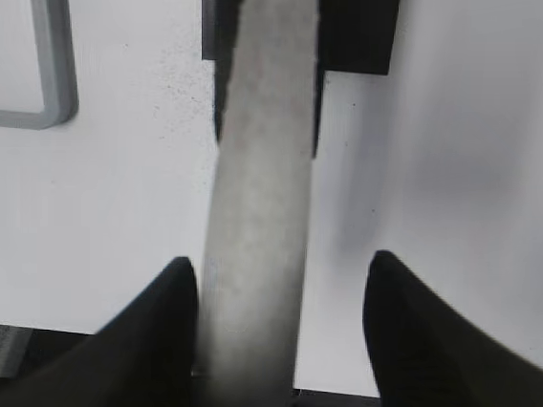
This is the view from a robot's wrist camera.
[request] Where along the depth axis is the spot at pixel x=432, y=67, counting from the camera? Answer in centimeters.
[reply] 19.2
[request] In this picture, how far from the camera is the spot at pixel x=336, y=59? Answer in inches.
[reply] 7.5
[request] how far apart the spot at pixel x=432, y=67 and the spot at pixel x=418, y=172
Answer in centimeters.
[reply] 4.7
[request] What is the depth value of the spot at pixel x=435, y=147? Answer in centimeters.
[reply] 20.6
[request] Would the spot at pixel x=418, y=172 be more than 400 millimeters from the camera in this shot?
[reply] No
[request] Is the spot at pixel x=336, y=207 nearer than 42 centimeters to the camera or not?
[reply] Yes
